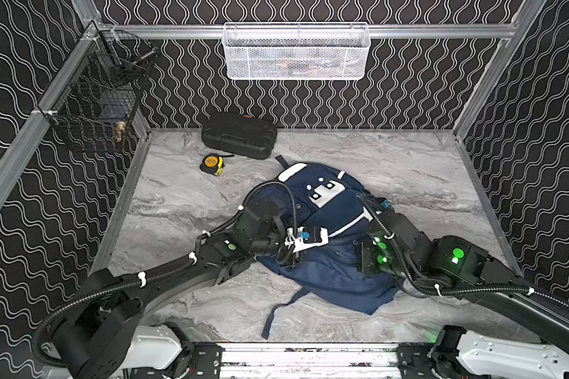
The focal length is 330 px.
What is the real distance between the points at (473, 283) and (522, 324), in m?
0.087
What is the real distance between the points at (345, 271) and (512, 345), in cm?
32.2
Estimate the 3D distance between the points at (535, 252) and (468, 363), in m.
0.431
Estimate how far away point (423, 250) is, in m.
0.537
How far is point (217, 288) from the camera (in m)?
0.871
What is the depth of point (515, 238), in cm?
97.0
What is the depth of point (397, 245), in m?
0.536
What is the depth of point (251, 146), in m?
1.099
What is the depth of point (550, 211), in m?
0.820
